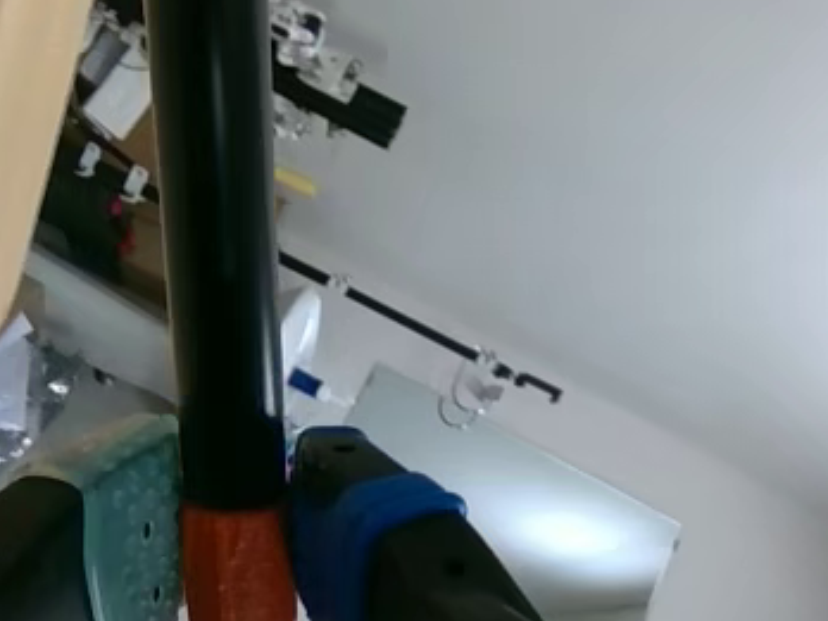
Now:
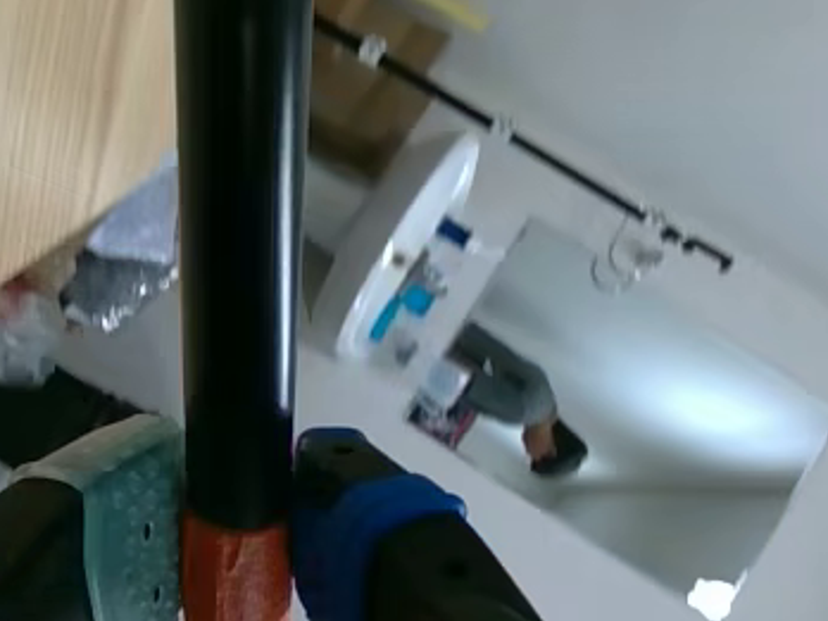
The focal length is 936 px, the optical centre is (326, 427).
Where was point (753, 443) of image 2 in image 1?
[607, 561]
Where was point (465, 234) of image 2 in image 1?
[315, 384]
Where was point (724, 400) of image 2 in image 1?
[575, 522]
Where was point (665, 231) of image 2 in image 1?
[497, 369]
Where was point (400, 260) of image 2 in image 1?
hidden
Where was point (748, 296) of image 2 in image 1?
[581, 423]
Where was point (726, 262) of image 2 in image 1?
[557, 394]
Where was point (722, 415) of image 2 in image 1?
[575, 536]
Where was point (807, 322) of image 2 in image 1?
[640, 442]
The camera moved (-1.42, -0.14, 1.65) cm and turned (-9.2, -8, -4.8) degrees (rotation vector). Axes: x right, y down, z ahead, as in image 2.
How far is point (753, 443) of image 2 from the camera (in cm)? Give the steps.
Match in image 1: (607, 561)
Lens distortion: small
With the camera's turn undone = (607, 561) rotated by (9.2, 8, 4.8) degrees = (746, 442)
Parallax in x = 746 − 753 = -7 px, too small to triangulate
Depth ≈ 224.9 cm
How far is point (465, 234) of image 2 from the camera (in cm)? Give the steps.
Match in image 1: (315, 384)
Lens distortion: small
With the camera's turn undone = (315, 384) rotated by (9.2, 8, 4.8) degrees = (458, 235)
Parallax in x = 458 − 465 = -7 px, too small to triangulate
Depth ≈ 218.8 cm
